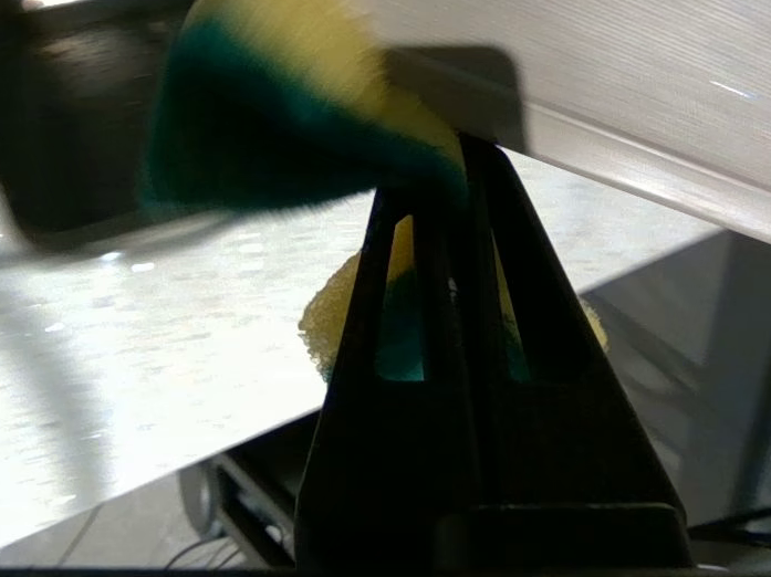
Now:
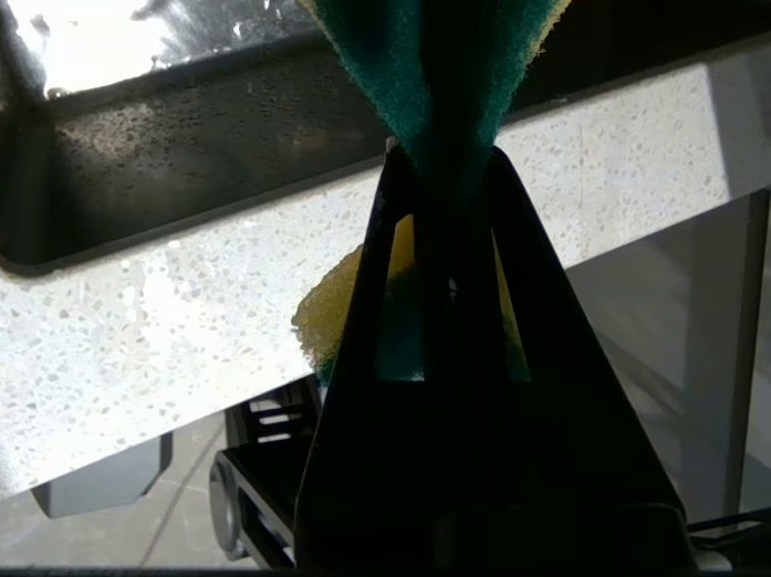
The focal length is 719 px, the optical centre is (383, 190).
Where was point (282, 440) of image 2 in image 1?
hidden
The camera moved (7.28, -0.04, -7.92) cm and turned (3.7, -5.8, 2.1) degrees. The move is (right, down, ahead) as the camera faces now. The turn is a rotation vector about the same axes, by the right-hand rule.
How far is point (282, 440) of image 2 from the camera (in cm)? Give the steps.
Match in image 1: hidden, so can't triangulate
Depth ~ 88.3 cm
